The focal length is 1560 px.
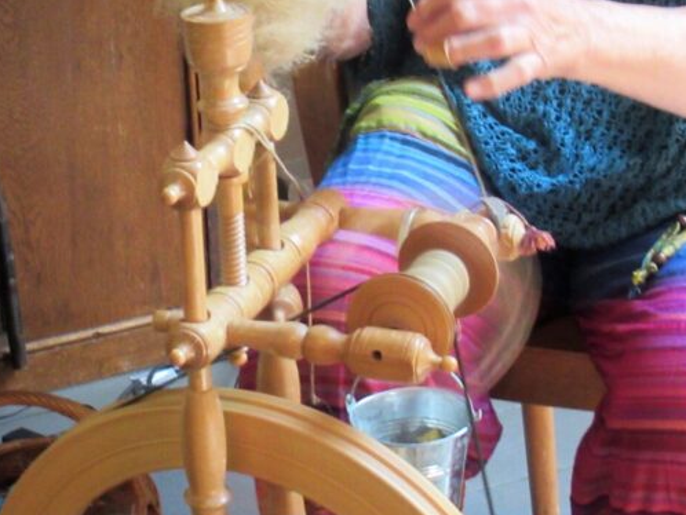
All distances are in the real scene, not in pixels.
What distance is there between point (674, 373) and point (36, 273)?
1149 mm

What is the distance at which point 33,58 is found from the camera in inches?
78.2

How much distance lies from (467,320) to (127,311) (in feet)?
3.25

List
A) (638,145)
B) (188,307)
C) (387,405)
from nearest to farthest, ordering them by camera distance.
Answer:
(188,307)
(387,405)
(638,145)

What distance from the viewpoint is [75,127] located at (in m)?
2.04

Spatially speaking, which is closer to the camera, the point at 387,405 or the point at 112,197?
the point at 387,405

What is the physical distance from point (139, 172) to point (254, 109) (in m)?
1.13

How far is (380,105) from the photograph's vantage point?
140 centimetres

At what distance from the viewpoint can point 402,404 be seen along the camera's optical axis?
3.77 ft

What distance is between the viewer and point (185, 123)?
2.08 meters

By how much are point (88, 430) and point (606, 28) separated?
17.5 inches

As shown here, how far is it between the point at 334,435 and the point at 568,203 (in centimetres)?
47

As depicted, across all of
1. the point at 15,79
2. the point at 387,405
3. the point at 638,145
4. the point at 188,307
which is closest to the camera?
the point at 188,307

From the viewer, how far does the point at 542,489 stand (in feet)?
5.87

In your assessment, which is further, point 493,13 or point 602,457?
point 602,457

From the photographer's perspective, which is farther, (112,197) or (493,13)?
(112,197)

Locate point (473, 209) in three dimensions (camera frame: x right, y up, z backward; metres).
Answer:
(0.09, 0.03, -1.08)

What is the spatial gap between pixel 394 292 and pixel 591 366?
399 mm

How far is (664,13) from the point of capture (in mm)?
1129

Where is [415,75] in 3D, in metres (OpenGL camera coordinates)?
(0.07, 0.17, -1.45)

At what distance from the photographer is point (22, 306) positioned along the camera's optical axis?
6.93ft

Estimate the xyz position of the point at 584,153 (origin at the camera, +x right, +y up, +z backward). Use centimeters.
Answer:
(21, 9, -136)

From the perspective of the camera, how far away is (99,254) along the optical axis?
2121 mm
